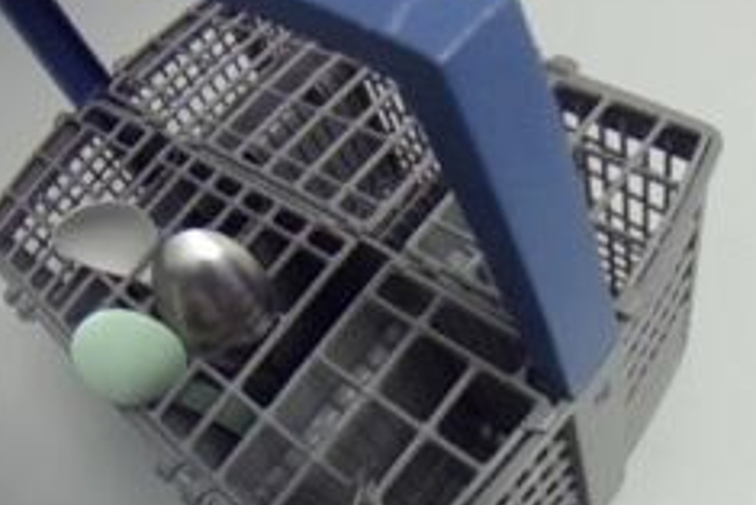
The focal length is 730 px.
Operator: Ignore everything else; how wide is the metal spoon?
Robot: The metal spoon: about 0.033 m.
Operator: Estimate the distance from the camera to the metal spoon.
Robot: Approximately 0.167 m.
